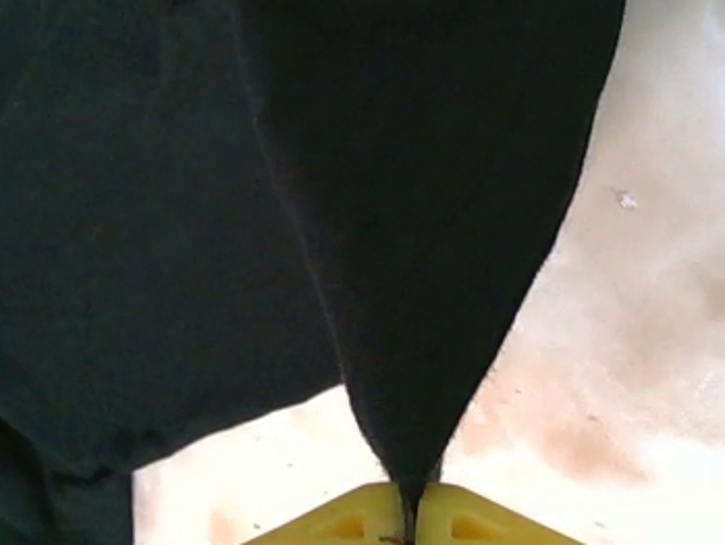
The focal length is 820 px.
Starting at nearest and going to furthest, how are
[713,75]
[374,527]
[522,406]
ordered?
[374,527], [713,75], [522,406]

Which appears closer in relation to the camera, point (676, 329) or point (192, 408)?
point (676, 329)

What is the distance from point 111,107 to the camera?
307mm

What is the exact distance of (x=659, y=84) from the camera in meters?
0.18

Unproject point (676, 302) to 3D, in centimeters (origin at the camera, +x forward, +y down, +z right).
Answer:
(19.8, 0.7, 7.7)

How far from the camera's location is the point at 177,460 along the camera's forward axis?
40.7cm

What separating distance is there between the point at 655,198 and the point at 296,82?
0.10 metres

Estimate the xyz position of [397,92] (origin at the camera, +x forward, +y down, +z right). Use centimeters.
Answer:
(21.4, -4.8, 0.9)

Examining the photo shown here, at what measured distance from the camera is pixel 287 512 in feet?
1.16

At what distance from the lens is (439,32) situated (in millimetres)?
208

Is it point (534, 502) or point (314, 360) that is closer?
point (534, 502)

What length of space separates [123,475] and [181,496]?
4.5 cm

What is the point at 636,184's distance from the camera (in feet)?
0.64

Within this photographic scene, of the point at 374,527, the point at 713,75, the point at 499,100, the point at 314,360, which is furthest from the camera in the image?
the point at 314,360

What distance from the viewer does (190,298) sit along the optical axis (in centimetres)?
33.1

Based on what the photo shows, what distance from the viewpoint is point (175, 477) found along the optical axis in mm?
412

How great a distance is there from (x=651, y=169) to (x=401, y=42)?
0.239ft

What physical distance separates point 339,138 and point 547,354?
0.08m

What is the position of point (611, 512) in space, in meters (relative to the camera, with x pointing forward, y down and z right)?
(0.233, 0.068, 0.071)

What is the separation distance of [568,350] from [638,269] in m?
0.03

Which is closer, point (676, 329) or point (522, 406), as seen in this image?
point (676, 329)

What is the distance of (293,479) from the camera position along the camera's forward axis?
341mm

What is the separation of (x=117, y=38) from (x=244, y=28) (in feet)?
0.24
